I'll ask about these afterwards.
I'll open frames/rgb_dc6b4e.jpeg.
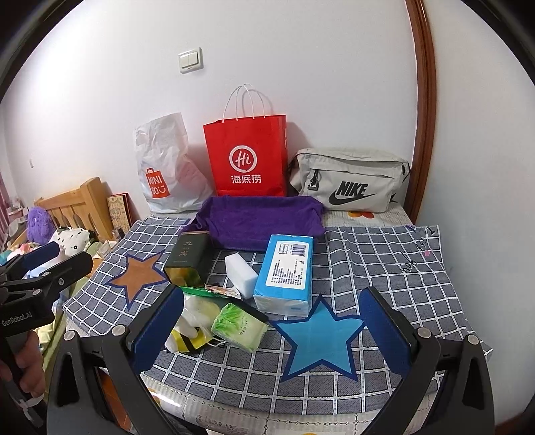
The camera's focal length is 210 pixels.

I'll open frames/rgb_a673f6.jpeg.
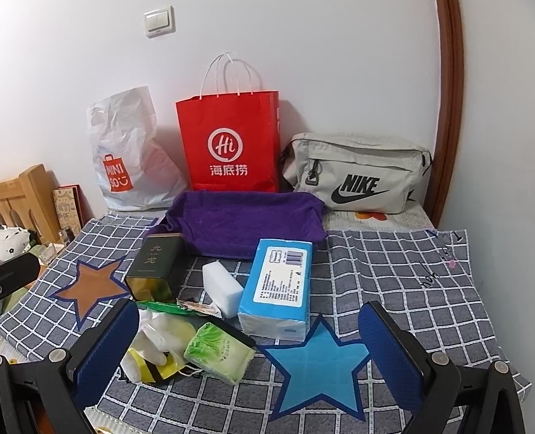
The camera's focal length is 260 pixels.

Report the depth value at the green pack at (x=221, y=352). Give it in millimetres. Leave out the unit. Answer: 271
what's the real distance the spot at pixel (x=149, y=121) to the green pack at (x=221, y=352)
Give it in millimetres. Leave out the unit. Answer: 528
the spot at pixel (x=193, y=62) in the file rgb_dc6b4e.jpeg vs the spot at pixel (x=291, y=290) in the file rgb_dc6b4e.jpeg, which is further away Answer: spot at pixel (x=193, y=62) in the file rgb_dc6b4e.jpeg
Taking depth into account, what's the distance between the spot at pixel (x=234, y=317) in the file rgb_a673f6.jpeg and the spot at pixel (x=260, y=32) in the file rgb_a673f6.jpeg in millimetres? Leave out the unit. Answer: 657
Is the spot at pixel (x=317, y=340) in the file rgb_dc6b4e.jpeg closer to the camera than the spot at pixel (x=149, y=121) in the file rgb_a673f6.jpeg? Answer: Yep.
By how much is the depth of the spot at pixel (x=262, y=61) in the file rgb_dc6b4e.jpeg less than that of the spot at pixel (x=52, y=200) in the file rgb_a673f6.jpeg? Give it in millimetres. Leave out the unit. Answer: 316
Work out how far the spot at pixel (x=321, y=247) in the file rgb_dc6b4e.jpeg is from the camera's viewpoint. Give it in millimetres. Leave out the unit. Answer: 483
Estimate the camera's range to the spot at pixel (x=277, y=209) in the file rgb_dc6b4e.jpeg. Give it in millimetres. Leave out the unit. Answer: 617
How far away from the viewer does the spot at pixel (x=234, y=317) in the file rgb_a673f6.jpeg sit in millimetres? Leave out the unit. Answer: 371
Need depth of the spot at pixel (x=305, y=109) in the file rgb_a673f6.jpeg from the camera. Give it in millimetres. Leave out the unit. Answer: 648
